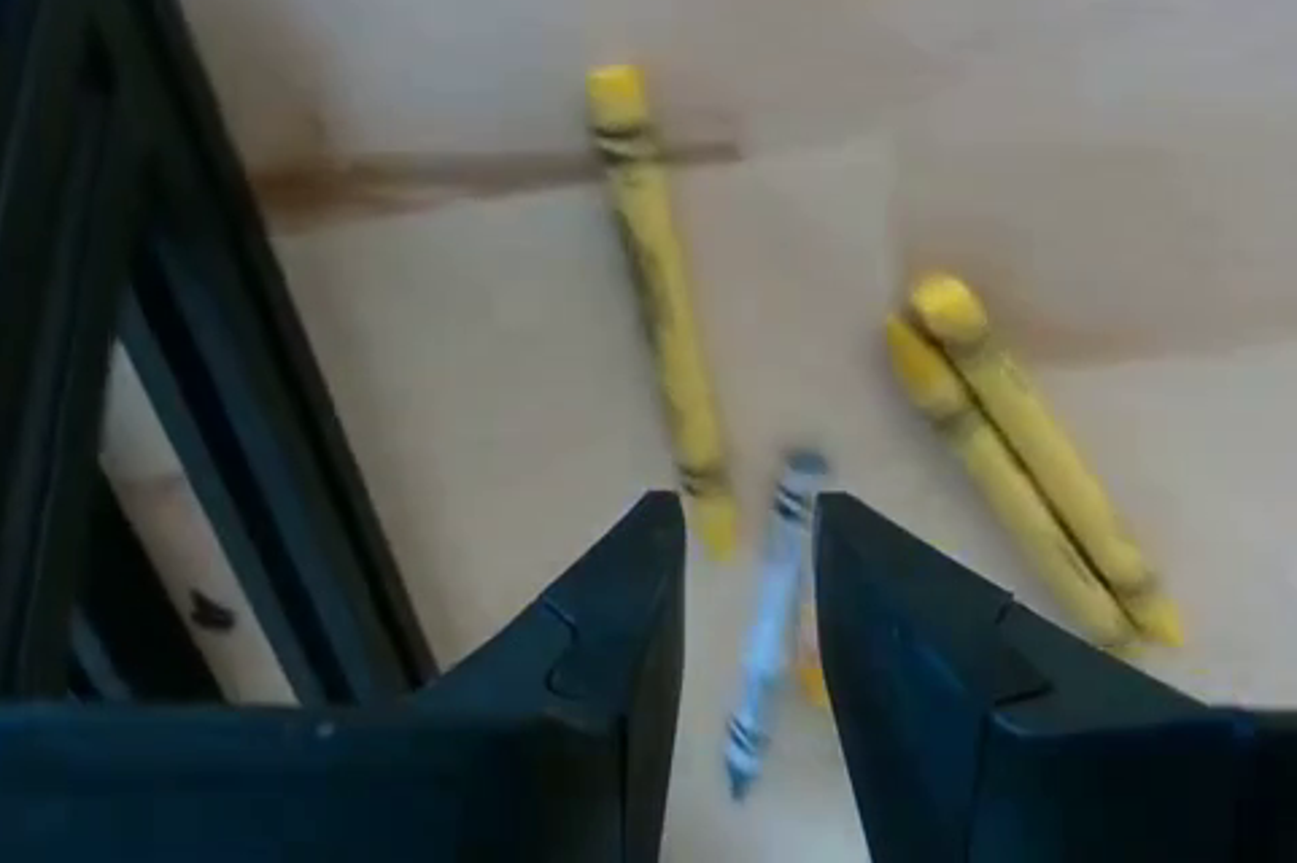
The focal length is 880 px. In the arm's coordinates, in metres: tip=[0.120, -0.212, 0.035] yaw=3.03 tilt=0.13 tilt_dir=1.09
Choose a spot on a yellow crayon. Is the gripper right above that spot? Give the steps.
Yellow crayon: at (626, 146)
Going straight down, the gripper lands at: (748, 362)
Error right in the picture ≈ -0.019 m
Error up in the picture ≈ 0.038 m
Picture right, in the arm's axes = (cos(yaw), sin(yaw)) = (cos(3.03), sin(3.03)) = (-0.994, 0.111)
Picture up, in the arm's axes = (-sin(yaw), cos(yaw)) = (-0.111, -0.994)
Move = error right * picture right + error up * picture up = -0.019 * (-0.994, 0.111) + 0.038 * (-0.111, -0.994) = (0.015, -0.040) m
New position = tip + move = (0.120, -0.212) + (0.015, -0.040) = (0.135, -0.252) m
Length of the move = sqrt(0.015^2 + (-0.040)^2) = 0.043 m
Lined up (within 0.02 m)? 0.043 >= 0.02, so no
